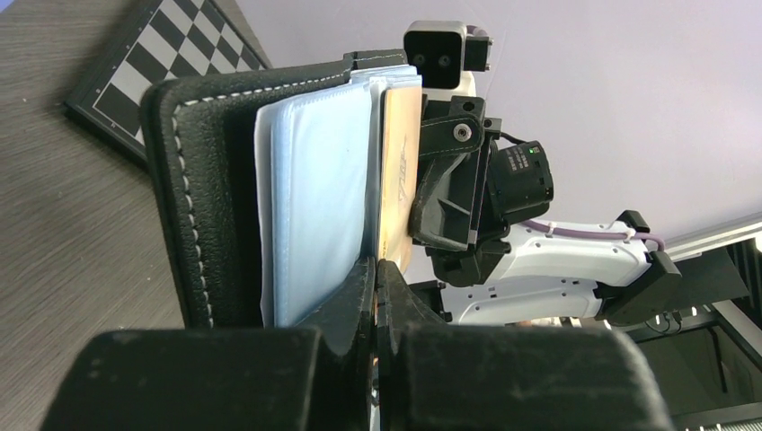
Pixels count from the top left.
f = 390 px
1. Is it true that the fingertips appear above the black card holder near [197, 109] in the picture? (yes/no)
No.
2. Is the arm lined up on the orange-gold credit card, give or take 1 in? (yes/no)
no
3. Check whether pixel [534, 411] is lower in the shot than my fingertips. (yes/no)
Yes.
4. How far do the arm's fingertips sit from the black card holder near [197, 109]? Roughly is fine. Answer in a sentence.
The straight-line distance between the gripper tips and the black card holder is 4 in.
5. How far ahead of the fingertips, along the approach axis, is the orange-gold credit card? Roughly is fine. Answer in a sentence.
The gripper's remaining advance to be level with the orange-gold credit card is 2 in.
